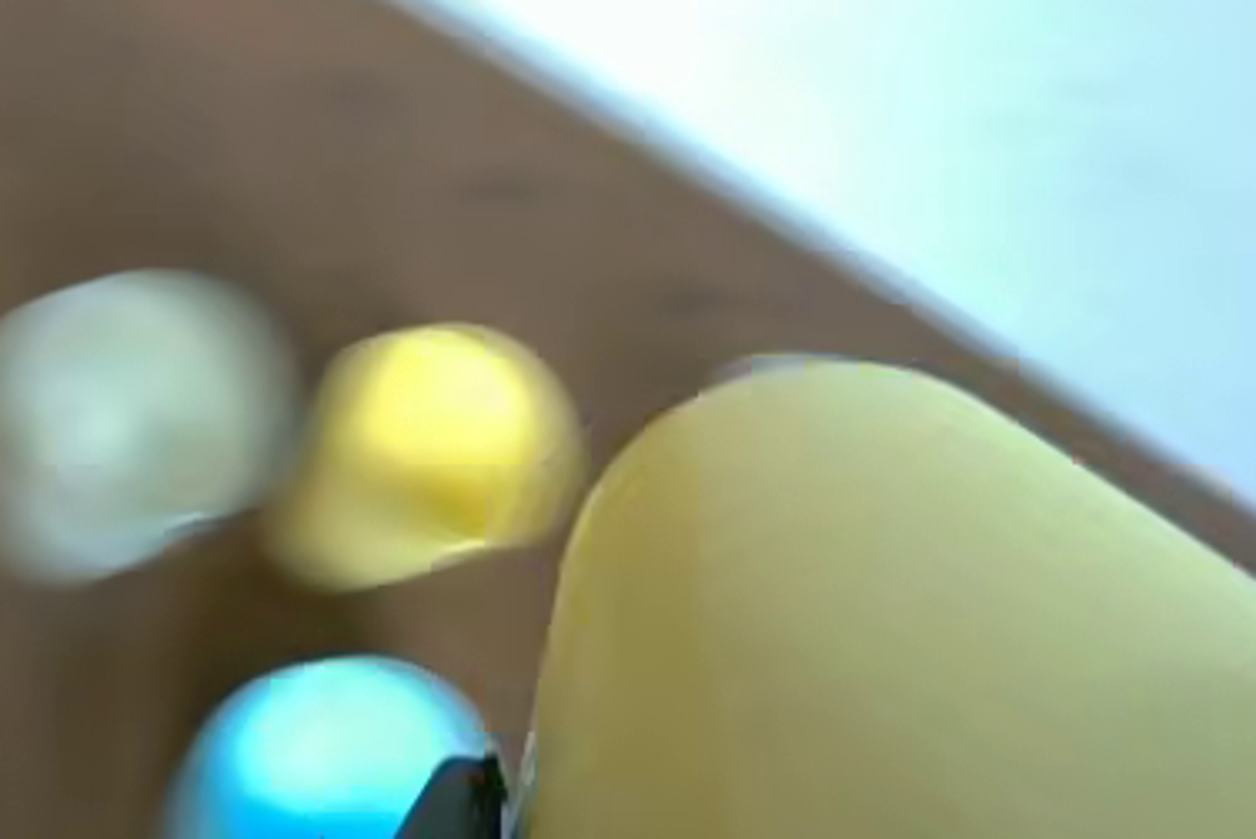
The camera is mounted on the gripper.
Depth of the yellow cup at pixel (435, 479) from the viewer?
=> Maybe 39.4 centimetres.
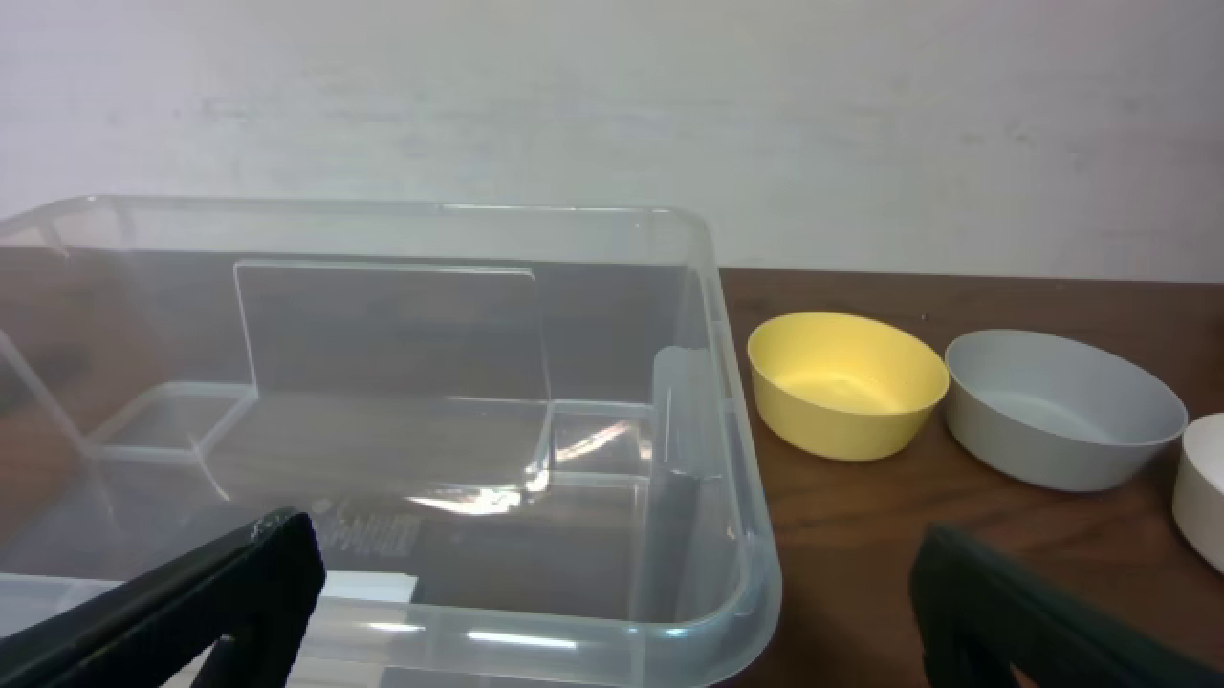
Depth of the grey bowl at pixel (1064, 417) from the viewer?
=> Maybe 40.2 centimetres.
